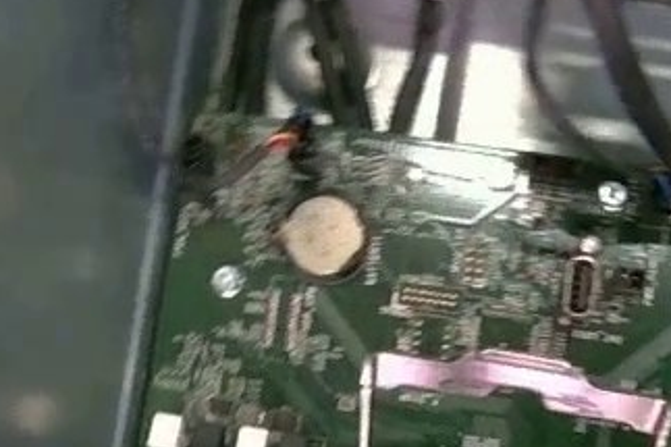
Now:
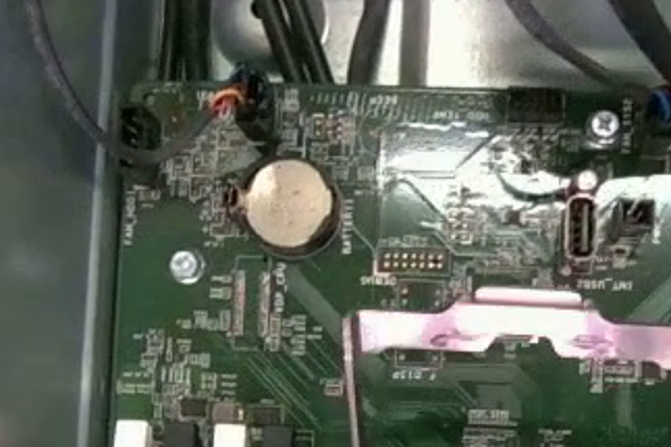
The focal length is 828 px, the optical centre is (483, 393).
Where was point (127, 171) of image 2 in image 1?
[184, 191]
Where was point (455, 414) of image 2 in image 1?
[452, 438]
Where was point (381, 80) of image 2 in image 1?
[418, 128]
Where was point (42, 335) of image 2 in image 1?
[98, 333]
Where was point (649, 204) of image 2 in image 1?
[643, 271]
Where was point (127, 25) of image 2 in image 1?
[197, 59]
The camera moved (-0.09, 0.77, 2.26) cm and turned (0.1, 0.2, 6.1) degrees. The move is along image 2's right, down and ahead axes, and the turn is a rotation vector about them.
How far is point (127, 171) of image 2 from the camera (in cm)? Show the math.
Same point in image 1: (184, 191)
Lens distortion: small
With the camera's turn undone = (184, 191) rotated by (-0.1, -0.2, -6.1) degrees = (161, 225)
Disparity in y = 225 - 171 = 54 px
Pixels from centre = 225 - 393 = -168 px
Depth = (focal length · move down - pixels from centre · move ahead) / disparity = (828 · 0.77 - (-168) · 2.26) / 54 = (637.56 - (-379.68)) / 54 = 1017.24 / 54 = 18.8 cm
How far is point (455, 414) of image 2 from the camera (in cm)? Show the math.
Same point in image 1: (452, 438)
Lens distortion: small
With the camera's turn undone = (452, 438) rotated by (-0.1, -0.2, -6.1) degrees = (454, 443)
Disparity in y = 443 - 414 = 29 px
Pixels from centre = 443 - 393 = 50 px
Depth = (focal length · move down - pixels from centre · move ahead) / disparity = (828 · 0.77 - 50 · 2.26) / 29 = (637.56 - 113) / 29 = 524.56 / 29 = 18.1 cm
